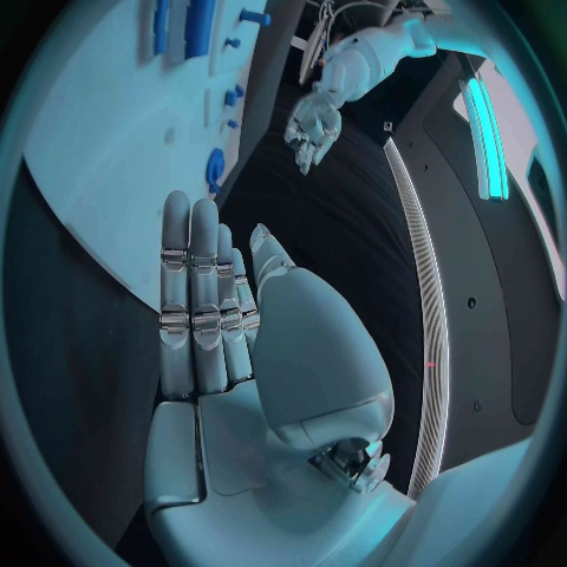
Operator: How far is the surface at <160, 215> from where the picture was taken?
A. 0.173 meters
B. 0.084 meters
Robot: A
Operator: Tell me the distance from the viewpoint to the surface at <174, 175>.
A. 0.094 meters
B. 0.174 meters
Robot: B
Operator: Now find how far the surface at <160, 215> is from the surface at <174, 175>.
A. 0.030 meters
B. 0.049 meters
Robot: B
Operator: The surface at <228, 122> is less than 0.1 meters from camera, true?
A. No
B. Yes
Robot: A
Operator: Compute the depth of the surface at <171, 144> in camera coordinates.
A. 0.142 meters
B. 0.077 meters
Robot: A
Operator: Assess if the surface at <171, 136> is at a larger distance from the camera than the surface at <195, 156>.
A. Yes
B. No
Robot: B
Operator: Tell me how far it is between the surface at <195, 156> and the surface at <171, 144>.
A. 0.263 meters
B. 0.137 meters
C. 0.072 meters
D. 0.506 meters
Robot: C
